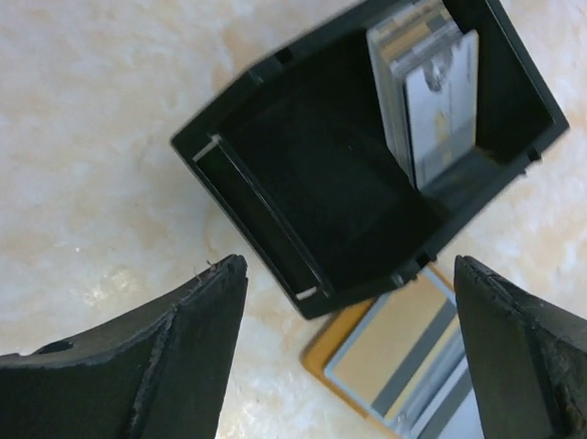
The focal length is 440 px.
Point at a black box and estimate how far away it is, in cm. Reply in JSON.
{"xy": [281, 145], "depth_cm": 26.2}
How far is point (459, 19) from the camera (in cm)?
23.8
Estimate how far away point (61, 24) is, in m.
0.222
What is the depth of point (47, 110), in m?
0.218
